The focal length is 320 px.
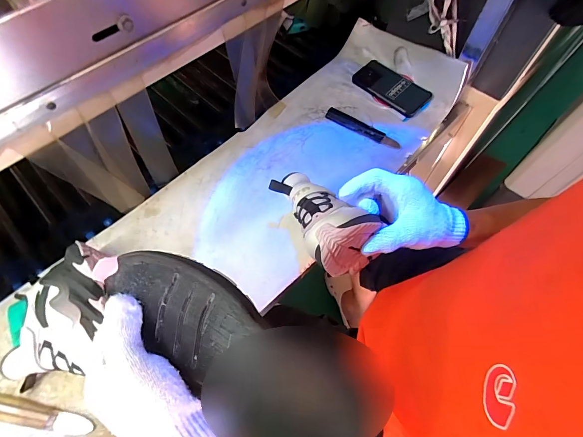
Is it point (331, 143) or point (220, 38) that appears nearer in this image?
point (220, 38)

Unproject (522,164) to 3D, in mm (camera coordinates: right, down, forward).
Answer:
(595, -140, 824)

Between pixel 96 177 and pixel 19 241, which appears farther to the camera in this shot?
pixel 19 241

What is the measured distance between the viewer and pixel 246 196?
1.967 feet

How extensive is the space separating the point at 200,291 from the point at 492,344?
0.25m

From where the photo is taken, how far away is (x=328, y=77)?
73.1 cm

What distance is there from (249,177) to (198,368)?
1.281ft

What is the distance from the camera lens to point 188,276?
0.930 ft

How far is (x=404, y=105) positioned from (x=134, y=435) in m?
0.70

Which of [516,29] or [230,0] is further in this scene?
[516,29]

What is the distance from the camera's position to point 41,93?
375 mm

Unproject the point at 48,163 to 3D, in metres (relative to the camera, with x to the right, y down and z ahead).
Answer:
(-0.323, -0.073, 0.425)

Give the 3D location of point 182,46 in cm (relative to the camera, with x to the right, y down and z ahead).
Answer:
(-15.6, -24.7, 45.8)

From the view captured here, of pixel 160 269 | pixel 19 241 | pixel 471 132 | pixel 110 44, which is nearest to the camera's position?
pixel 160 269

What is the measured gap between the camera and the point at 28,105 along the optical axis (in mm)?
371

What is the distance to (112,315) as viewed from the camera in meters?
0.27

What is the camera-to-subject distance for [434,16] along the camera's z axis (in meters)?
0.57

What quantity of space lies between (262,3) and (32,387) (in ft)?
2.19

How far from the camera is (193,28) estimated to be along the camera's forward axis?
1.486 feet

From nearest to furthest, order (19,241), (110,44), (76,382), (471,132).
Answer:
1. (110,44)
2. (76,382)
3. (19,241)
4. (471,132)

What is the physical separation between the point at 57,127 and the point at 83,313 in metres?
0.24

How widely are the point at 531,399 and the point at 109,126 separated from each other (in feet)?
1.88

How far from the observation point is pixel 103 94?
0.42 meters
